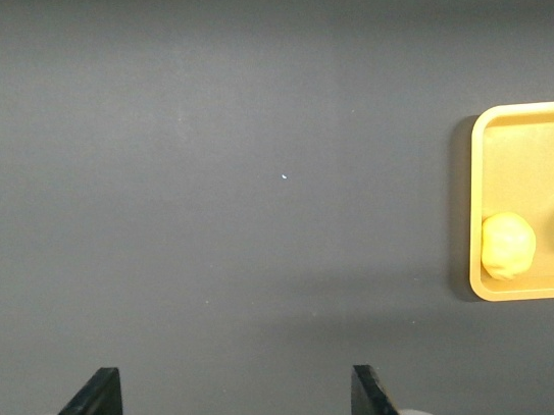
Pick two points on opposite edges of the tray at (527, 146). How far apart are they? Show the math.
Physical size ≈ 26.4 cm
Edges: (527, 104), (527, 298)
Size in pixels = 298 - 104 = 194 px
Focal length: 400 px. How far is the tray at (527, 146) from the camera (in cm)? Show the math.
Depth = focal length * physical size / size in pixels = 400 * 26.4 / 194 = 54.4 cm
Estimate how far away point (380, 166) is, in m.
0.55
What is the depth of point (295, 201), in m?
0.56
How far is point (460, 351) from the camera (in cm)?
59.4
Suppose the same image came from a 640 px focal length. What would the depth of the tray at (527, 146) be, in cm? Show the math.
Depth = focal length * physical size / size in pixels = 640 * 26.4 / 194 = 87.1 cm
